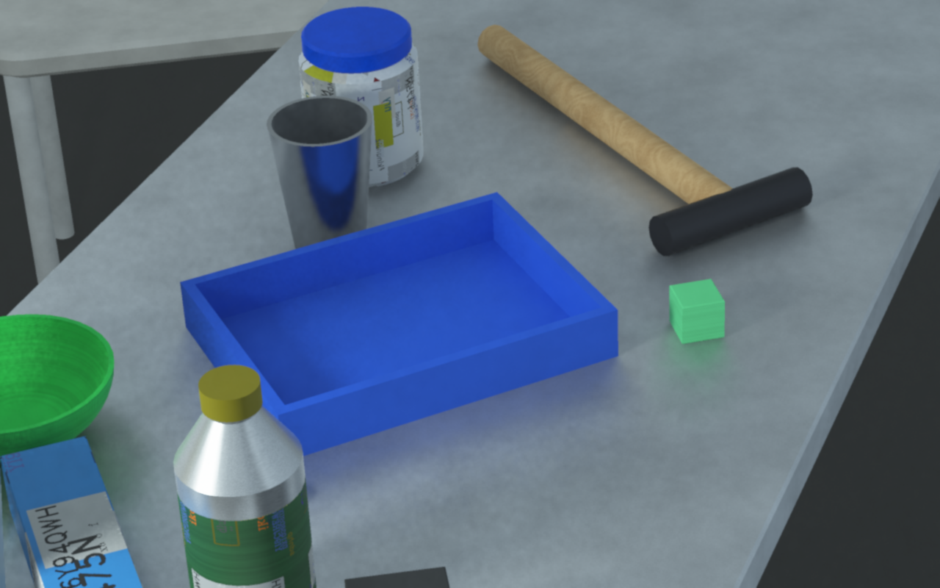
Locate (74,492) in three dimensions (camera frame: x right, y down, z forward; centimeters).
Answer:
(-21.0, 10.5, 124.6)

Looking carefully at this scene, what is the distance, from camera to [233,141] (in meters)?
1.64

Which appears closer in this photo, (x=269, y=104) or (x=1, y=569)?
(x=1, y=569)

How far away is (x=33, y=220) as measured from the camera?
2.65 meters

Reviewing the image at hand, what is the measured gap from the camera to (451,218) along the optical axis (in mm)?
1486

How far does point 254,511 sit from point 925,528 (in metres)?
1.51

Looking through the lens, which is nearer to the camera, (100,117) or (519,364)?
(519,364)

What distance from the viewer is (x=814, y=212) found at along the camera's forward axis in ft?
5.01

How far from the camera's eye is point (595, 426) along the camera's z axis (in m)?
1.34

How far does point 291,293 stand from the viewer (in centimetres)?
145.9

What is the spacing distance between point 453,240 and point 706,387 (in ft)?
0.71

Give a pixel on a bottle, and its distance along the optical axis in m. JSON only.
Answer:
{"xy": [242, 491], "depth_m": 1.129}

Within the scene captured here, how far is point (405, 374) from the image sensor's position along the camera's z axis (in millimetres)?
1333

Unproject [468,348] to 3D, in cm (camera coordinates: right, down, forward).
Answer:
(-0.1, 3.2, 140.6)

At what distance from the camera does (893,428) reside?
2.67m

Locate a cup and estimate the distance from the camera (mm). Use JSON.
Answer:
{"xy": [322, 165], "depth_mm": 1456}

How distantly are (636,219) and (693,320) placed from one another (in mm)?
149

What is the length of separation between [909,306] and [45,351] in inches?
66.50

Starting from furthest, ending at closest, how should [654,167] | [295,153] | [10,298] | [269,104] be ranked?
[10,298]
[269,104]
[654,167]
[295,153]
